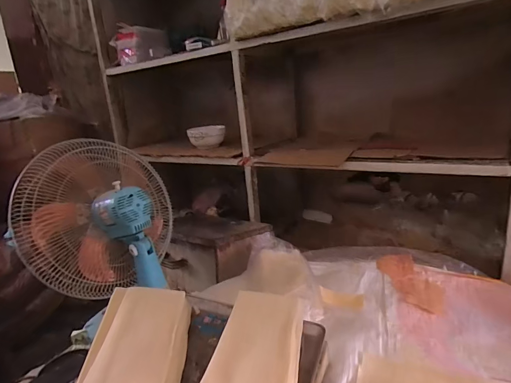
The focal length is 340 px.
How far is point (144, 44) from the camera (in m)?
1.33
